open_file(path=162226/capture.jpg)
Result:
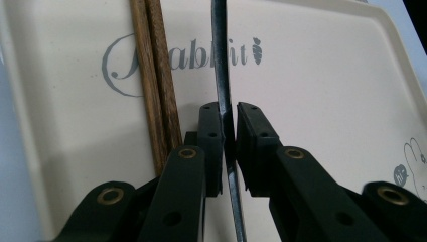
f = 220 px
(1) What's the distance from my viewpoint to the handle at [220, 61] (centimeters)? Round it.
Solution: 8cm
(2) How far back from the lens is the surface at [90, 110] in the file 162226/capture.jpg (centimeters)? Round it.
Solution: 9cm
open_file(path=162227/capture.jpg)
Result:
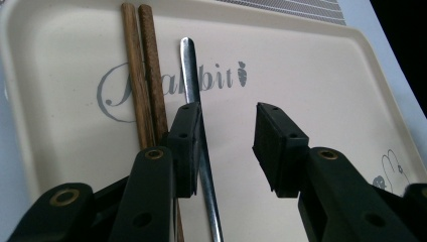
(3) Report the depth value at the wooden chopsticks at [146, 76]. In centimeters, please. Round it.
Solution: 11cm
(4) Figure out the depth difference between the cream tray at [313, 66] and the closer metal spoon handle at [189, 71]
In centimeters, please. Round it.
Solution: 9cm
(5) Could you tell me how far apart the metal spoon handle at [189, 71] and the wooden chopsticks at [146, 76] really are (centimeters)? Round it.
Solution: 3cm
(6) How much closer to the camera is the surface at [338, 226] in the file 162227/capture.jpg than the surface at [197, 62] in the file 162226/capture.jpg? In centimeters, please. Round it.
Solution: 7cm
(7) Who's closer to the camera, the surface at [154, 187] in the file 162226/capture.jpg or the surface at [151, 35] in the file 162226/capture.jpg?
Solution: the surface at [154, 187] in the file 162226/capture.jpg
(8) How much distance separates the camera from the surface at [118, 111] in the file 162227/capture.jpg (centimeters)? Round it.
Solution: 10cm
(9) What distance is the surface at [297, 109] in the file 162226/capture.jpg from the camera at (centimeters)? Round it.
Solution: 15cm
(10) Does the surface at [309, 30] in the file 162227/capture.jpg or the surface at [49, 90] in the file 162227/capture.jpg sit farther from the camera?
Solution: the surface at [309, 30] in the file 162227/capture.jpg
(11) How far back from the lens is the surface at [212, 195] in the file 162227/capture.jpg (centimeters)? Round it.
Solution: 12cm
